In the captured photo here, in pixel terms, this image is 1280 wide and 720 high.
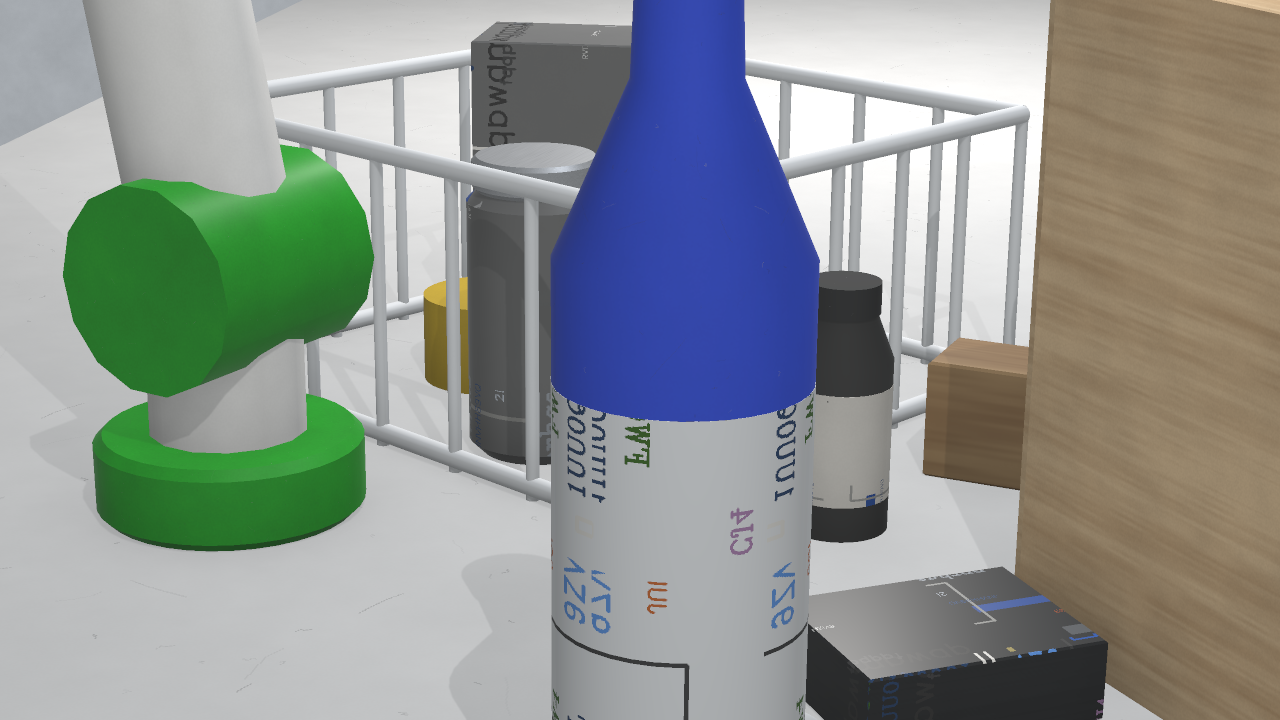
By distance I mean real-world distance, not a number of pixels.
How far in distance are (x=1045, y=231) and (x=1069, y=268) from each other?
0.72 inches

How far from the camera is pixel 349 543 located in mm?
930

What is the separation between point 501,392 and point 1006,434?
22.2 cm

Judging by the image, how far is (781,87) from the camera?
1.197m

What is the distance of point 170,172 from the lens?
35.39 inches

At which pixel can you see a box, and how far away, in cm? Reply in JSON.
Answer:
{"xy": [951, 653], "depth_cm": 76.3}

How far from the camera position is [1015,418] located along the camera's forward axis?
3.233ft

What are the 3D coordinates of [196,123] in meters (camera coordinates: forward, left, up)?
(0.896, 0.174, 0.093)

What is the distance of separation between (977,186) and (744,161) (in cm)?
96.5

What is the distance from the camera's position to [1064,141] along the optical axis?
79.3cm

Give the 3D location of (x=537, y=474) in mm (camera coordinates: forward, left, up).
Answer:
(974, 44, -49)

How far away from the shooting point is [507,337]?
3.277 ft

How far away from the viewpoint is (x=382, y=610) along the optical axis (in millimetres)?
866

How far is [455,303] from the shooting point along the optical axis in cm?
98.7

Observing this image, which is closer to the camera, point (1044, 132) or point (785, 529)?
point (785, 529)

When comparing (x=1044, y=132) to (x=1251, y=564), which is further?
(x=1044, y=132)

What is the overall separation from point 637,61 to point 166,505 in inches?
14.83

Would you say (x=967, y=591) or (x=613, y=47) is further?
(x=613, y=47)
